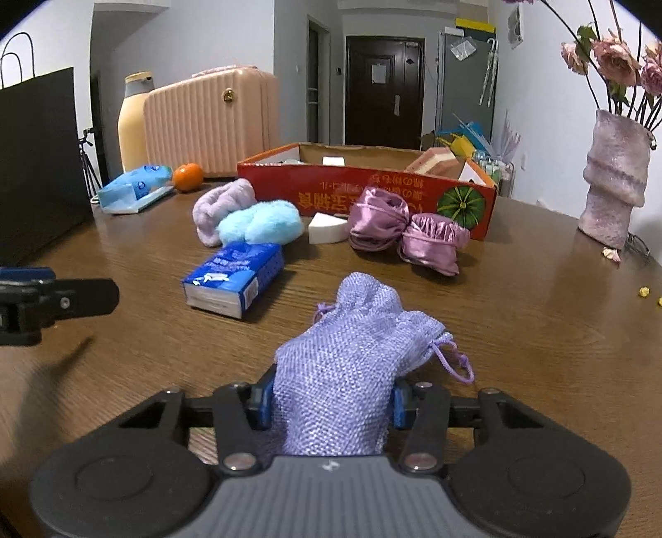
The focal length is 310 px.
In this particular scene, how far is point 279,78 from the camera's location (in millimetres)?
2306

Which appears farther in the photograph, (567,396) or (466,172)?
(466,172)

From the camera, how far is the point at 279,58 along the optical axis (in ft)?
7.159

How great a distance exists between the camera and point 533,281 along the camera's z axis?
269 mm

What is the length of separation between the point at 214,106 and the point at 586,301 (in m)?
0.660

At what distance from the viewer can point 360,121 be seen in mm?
4179

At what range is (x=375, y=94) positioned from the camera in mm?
3863

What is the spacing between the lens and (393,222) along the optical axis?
0.269m

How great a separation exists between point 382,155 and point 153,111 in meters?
0.510

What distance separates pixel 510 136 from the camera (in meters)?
1.683

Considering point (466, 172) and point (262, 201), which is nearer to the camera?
point (262, 201)

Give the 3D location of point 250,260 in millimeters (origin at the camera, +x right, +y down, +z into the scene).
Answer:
(-63, -30, 233)

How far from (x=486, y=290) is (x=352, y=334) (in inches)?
7.05

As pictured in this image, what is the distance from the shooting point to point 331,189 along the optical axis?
0.353 meters

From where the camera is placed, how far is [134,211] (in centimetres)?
44.0

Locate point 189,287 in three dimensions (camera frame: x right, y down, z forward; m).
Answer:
(-0.108, -0.008, 0.215)

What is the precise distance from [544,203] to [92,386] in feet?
5.199

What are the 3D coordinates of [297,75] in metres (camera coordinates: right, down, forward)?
(-0.365, -2.340, 2.602)

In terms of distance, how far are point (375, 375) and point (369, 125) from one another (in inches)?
193.54

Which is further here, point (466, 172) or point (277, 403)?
point (466, 172)

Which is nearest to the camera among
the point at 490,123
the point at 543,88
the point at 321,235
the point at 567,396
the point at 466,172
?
the point at 567,396

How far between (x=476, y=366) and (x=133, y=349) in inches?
9.28

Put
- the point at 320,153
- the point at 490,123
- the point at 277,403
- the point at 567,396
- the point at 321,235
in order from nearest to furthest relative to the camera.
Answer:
the point at 277,403 < the point at 567,396 < the point at 321,235 < the point at 320,153 < the point at 490,123
